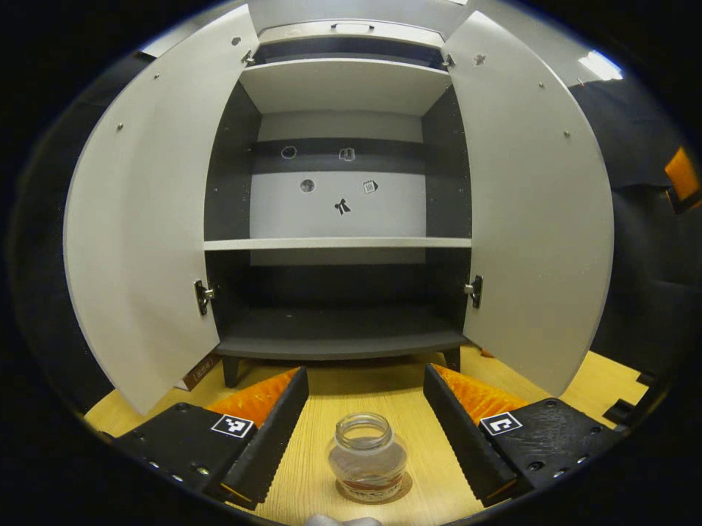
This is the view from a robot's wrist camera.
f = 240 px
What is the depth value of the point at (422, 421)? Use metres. 0.305 metres
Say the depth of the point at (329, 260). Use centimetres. 61.0 centimetres
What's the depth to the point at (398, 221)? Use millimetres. 626 millimetres
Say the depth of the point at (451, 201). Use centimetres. 46.1 centimetres
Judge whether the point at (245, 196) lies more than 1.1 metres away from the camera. no
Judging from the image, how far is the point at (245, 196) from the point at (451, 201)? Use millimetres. 494 millimetres
